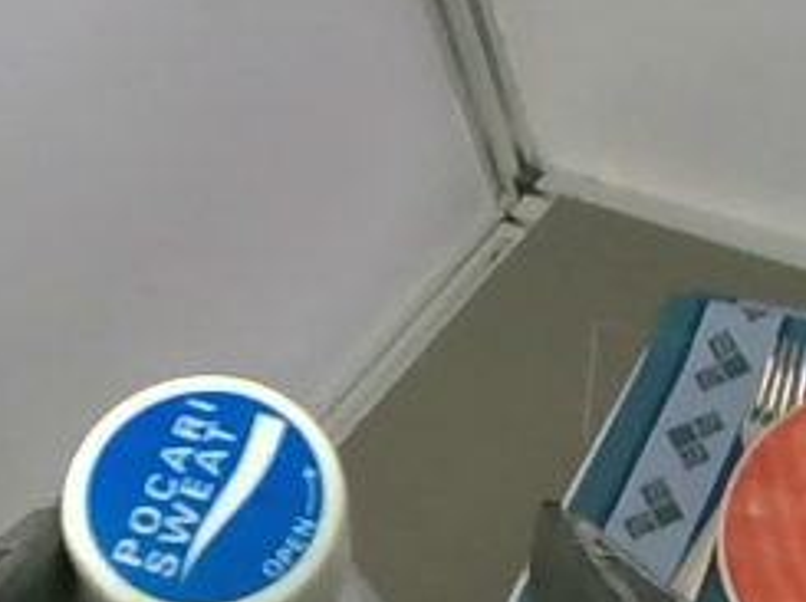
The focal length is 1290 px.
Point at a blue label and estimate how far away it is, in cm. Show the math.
Location: (205, 498)
Endpoints: (125, 579), (286, 419)
Apparent span = sqrt((286 - 125)^2 + (579 - 419)^2) = 227 px
Physical span: about 2.3 cm
Depth = focal length * physical span / apparent span = 1290 * 2.3 / 227 = 13.1 cm
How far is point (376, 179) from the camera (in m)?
0.858
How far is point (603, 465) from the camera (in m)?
0.727
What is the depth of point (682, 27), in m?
0.751
